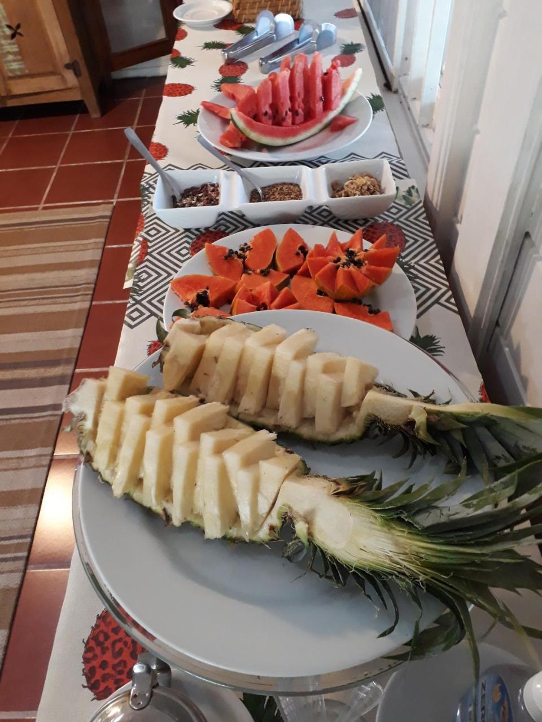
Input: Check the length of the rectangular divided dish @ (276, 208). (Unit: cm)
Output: 33.7 cm
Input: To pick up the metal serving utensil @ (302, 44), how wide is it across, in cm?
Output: 4.4 cm
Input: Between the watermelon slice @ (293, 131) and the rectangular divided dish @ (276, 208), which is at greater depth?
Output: the watermelon slice
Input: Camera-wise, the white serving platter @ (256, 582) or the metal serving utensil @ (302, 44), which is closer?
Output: the white serving platter
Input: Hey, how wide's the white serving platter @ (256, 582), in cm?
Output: 36.0 cm
